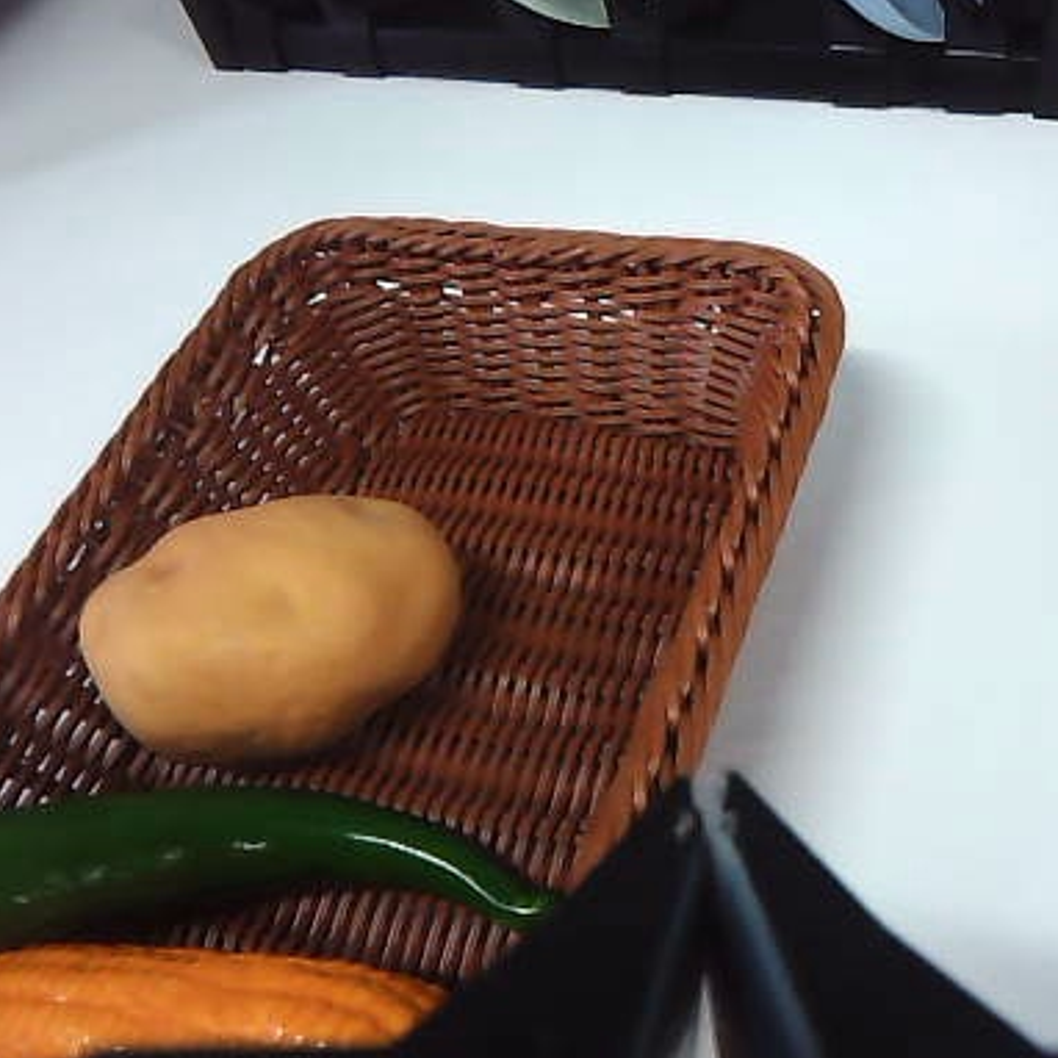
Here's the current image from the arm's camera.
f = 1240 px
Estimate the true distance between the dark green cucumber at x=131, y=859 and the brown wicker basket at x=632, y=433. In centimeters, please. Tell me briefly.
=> Around 18.9 centimeters.
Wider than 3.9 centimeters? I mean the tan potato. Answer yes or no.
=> yes
